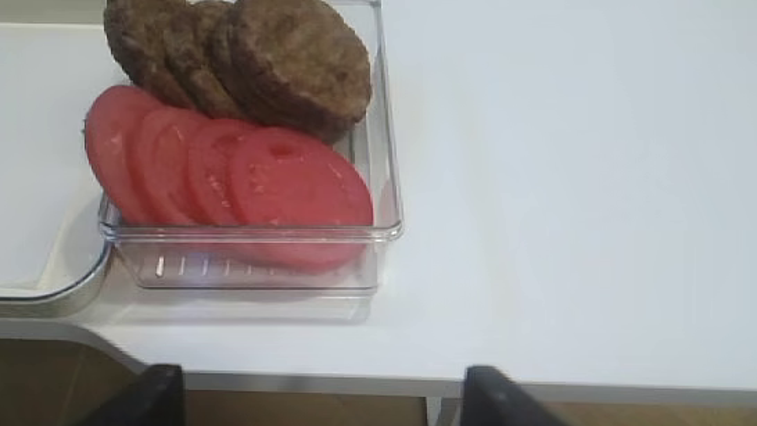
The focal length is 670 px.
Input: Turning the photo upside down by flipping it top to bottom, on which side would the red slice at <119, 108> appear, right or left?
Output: Left
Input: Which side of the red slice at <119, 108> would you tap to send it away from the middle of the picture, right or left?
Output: Right
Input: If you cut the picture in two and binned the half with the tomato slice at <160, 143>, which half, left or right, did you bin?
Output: Left
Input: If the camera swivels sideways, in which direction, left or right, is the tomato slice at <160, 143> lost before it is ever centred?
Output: Right
